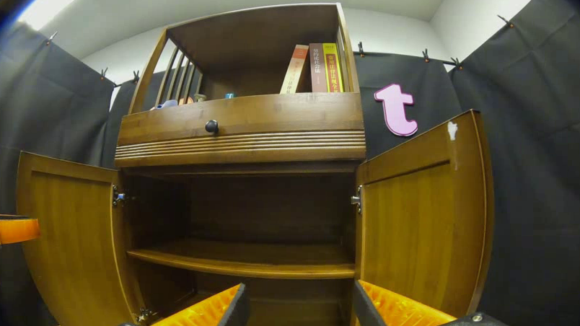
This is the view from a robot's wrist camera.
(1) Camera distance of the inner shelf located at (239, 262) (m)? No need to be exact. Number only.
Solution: 0.48
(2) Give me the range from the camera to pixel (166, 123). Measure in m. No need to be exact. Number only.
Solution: 0.46
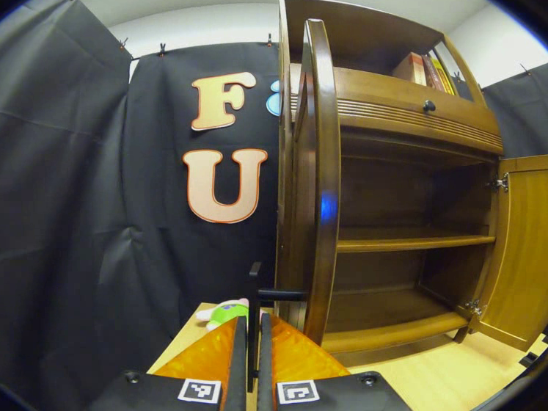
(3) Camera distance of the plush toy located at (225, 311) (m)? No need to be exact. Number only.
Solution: 0.59
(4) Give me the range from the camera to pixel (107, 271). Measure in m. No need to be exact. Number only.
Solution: 0.63
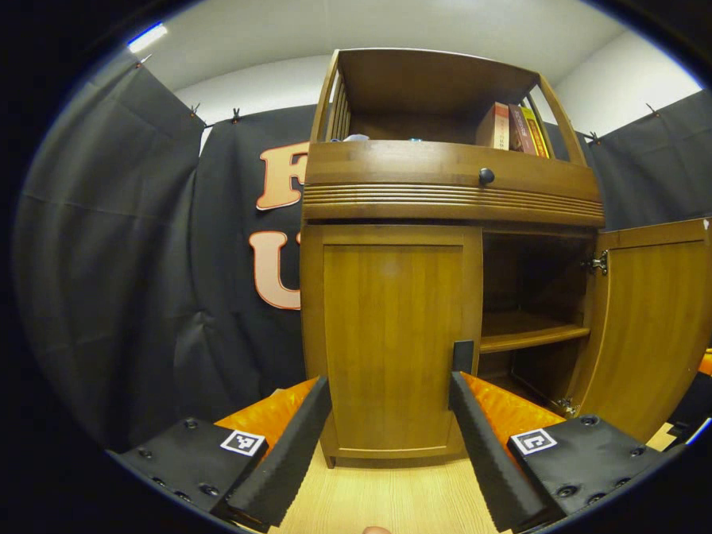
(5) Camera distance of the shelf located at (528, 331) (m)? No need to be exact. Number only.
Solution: 0.41
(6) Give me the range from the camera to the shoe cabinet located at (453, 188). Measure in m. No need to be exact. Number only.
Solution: 0.36
